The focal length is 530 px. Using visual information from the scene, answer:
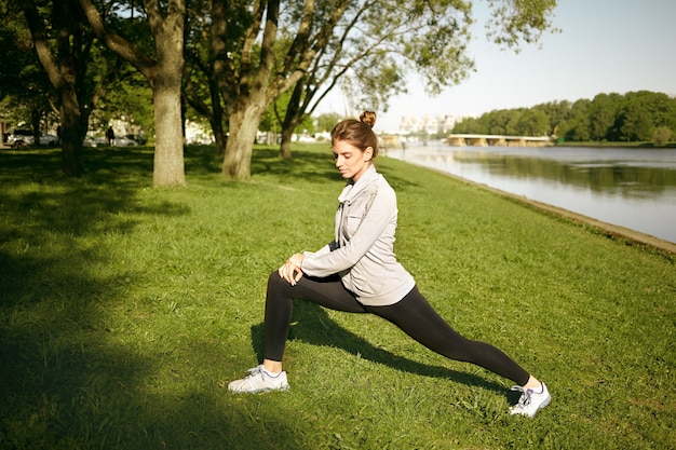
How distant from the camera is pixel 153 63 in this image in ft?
45.6

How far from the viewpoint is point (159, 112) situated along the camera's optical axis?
1372 centimetres

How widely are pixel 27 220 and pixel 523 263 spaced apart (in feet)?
27.0

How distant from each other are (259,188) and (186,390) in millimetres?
12829

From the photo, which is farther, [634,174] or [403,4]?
[634,174]

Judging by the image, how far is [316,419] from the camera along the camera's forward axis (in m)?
3.54

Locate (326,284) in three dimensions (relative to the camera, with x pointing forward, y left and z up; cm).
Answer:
(357, 8, -40)

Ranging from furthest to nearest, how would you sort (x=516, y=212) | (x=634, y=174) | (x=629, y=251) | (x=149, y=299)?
(x=634, y=174) → (x=516, y=212) → (x=629, y=251) → (x=149, y=299)

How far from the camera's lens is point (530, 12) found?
15773mm

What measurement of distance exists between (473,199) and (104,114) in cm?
4172

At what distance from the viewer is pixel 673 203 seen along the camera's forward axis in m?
23.5

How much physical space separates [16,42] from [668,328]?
103ft

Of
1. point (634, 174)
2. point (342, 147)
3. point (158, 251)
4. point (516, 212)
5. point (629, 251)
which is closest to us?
point (342, 147)

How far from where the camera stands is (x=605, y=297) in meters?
7.35

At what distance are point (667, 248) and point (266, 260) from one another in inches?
406

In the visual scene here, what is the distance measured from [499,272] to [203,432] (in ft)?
19.8

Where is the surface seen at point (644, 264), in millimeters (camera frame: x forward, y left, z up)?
(10461, -6042, -788)

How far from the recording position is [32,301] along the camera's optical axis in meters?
5.09

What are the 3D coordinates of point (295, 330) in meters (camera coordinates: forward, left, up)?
(5.07, 0.41, -1.01)

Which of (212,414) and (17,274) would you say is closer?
(212,414)

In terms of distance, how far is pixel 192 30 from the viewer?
26047 millimetres

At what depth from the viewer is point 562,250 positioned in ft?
35.1
